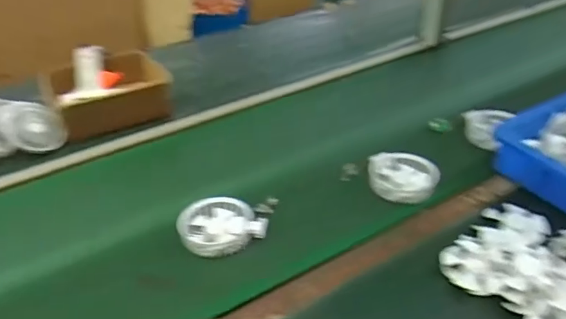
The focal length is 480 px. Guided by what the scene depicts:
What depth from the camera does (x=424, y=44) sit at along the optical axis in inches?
45.33

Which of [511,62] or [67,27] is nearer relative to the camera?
[511,62]

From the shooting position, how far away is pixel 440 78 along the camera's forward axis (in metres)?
1.170

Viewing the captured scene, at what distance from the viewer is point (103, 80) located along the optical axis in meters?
0.945

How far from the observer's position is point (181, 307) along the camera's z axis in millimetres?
580

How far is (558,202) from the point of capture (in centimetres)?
64.8

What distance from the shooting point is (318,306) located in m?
0.541

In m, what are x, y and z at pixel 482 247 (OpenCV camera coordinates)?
(0.242, 0.107, 0.583)

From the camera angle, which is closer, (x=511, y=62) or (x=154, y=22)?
(x=511, y=62)

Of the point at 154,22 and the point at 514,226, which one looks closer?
the point at 514,226

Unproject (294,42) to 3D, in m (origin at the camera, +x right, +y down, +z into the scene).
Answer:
(0.031, -0.302, 1.242)

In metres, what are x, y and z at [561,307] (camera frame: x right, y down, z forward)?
(0.274, 0.146, 0.473)

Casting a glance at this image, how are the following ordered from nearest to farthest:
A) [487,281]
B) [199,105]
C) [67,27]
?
[487,281] < [199,105] < [67,27]

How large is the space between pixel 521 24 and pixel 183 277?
1.123 m

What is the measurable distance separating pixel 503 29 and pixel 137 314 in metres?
1.148

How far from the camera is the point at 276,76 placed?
1.241m

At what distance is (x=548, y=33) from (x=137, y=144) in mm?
991

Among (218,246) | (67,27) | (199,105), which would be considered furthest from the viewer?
(67,27)

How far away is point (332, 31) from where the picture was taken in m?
1.275

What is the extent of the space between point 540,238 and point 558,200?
0.294 ft

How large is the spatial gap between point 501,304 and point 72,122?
72.0cm

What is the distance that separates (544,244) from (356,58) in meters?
0.739

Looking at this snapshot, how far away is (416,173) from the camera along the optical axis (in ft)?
2.312
